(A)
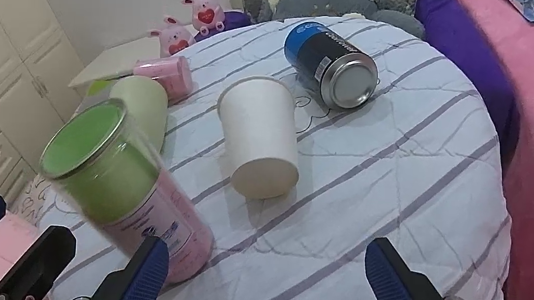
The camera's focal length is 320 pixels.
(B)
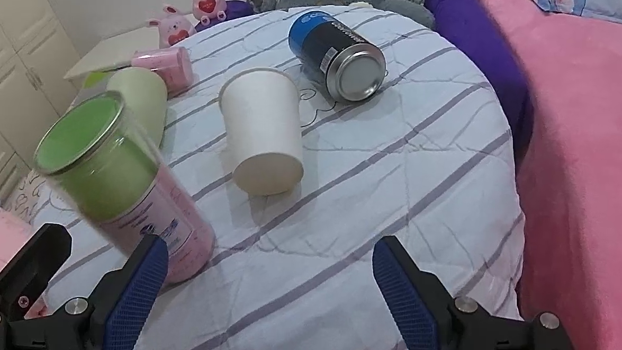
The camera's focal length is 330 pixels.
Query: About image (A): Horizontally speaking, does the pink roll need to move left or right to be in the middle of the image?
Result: right
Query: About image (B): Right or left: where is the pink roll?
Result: left
